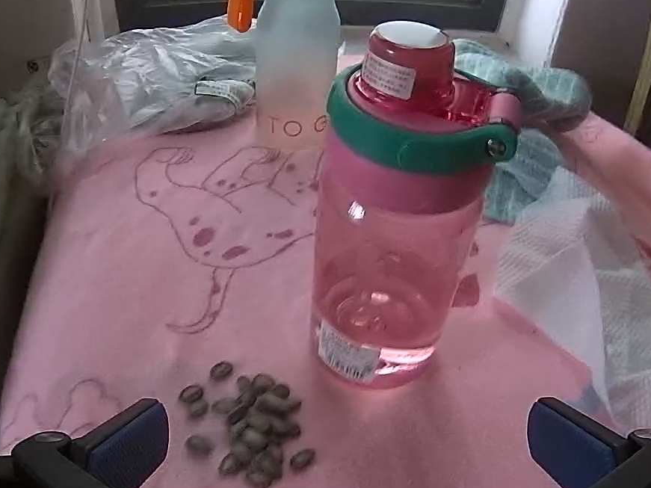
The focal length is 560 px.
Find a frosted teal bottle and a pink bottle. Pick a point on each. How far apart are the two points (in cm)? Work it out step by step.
Frosted teal bottle: at (300, 16), depth ≈ 36.7 cm
Pink bottle: at (415, 140), depth ≈ 18.4 cm
Difference in the image plane ≈ 14.8 cm
Depth difference = 36.7 − 18.4 = 18.3 cm
Distance = √(difference in the image plane² + depth difference²) = √(14.8² + 18.3²) = 23.5 cm
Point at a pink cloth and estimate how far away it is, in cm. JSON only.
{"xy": [175, 255], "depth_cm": 35.2}
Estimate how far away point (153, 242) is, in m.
0.36
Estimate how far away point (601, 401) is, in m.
0.30
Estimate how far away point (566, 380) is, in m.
0.31
